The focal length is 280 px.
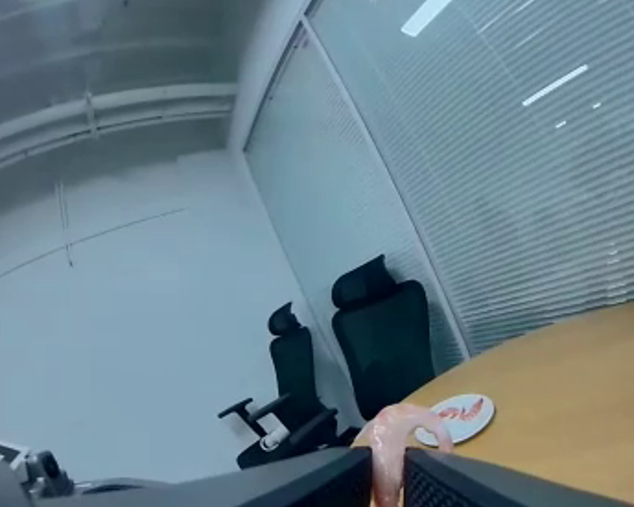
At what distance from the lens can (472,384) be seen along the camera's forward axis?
495 millimetres

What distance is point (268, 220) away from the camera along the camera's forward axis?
2.096 meters

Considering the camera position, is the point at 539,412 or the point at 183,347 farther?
the point at 183,347

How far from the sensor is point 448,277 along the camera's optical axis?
0.918 metres

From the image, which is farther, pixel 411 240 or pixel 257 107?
pixel 257 107

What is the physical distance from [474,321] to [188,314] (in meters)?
1.725

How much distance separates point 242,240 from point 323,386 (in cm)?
119.2

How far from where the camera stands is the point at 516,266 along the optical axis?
0.690m

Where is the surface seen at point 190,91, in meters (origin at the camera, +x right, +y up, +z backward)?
(-0.888, 1.112, -1.839)

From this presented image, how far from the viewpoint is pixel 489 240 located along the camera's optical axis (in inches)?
29.77

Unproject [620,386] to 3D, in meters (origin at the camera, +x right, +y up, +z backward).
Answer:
(0.438, -0.178, -0.220)

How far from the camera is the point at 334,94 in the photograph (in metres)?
1.193

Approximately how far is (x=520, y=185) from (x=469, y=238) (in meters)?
0.242

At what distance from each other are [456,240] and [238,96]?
1.912 m

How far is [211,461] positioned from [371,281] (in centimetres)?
156.2

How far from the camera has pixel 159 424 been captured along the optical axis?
1.510 metres

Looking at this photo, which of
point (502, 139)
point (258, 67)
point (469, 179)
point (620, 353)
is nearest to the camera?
point (620, 353)

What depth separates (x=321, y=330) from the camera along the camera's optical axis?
187.3cm

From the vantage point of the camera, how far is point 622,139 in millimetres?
391

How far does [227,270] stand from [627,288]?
2096 mm

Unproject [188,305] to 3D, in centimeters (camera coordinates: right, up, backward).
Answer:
(-86.9, -31.8, -184.7)

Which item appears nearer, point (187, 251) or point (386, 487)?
point (386, 487)

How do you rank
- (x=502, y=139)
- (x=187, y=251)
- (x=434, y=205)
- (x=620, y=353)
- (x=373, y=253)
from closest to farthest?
(x=620, y=353) < (x=502, y=139) < (x=434, y=205) < (x=373, y=253) < (x=187, y=251)
